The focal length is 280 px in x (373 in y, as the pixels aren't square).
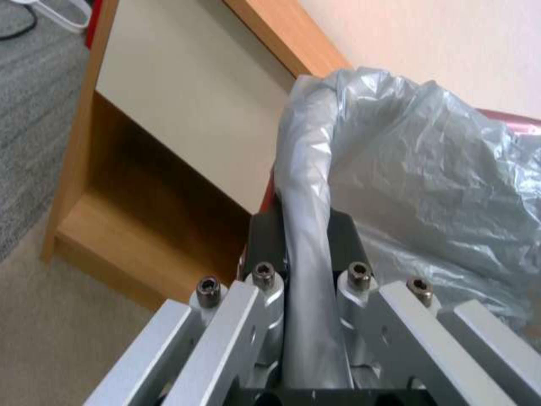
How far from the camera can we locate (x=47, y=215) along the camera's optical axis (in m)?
0.475

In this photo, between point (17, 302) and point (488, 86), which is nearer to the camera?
point (17, 302)

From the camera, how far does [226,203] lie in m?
0.705

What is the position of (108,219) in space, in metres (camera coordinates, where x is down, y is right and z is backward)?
(0.022, -0.279, -0.471)

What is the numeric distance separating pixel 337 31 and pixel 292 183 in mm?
573

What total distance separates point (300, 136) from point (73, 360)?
0.459 m

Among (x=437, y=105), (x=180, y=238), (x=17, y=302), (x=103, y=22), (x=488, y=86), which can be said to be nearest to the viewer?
(x=437, y=105)

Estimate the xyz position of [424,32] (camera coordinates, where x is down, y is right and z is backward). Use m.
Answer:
(-0.274, 0.330, -0.586)

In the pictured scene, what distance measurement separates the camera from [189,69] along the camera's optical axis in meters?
0.290

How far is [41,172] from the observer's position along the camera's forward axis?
1.670ft

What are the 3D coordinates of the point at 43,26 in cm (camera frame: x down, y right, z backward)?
(-33.0, -57.1, -68.5)

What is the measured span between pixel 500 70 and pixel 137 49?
0.748 metres

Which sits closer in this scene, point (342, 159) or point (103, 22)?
point (342, 159)

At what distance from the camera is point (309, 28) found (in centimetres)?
44.3

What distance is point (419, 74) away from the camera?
628 mm

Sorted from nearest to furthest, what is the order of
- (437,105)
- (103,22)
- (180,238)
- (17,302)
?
(437,105) → (103,22) → (17,302) → (180,238)

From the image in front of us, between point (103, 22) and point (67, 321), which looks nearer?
point (103, 22)

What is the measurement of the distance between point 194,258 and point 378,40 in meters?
0.525

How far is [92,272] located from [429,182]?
1.670ft

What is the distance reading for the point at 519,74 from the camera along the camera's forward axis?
2.035 ft

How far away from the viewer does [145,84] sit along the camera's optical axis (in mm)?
301

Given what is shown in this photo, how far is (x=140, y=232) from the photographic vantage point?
0.498 m

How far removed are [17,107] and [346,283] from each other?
2.325ft
